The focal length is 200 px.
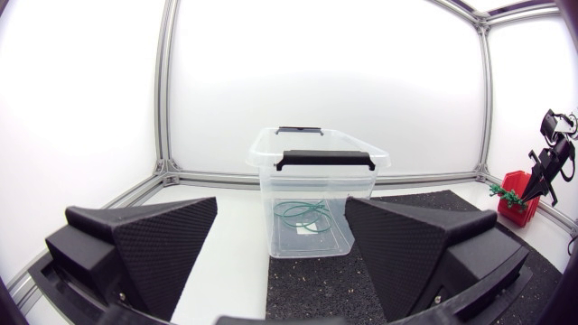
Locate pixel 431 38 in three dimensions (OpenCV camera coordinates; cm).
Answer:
(58.1, -42.0, 54.5)

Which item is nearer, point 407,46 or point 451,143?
point 407,46

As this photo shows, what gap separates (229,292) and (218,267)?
0.058m

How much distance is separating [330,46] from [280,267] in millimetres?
598

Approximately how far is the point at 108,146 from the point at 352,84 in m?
0.701

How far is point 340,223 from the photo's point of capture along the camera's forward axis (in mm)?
274

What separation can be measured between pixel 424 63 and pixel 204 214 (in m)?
0.814

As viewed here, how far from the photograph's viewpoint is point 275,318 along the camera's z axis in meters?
0.179

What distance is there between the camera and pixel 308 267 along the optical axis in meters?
0.272

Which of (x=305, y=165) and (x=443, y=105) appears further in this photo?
(x=443, y=105)

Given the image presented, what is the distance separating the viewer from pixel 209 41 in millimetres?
567

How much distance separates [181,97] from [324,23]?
517 mm

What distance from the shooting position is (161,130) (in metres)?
0.578

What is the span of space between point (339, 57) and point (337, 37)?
0.223 ft

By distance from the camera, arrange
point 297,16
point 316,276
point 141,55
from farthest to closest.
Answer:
point 297,16 → point 141,55 → point 316,276

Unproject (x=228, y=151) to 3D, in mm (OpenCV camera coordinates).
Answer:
(-166, 13, 635)

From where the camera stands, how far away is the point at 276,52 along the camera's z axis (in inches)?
22.68

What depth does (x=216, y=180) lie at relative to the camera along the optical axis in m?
0.605

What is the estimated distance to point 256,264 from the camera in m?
0.286

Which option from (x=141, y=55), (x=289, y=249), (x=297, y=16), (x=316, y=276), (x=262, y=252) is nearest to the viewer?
(x=316, y=276)

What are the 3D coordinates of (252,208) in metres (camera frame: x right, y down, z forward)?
(-0.069, 0.152, 0.485)

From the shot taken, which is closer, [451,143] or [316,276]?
[316,276]

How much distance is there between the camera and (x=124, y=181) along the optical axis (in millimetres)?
418
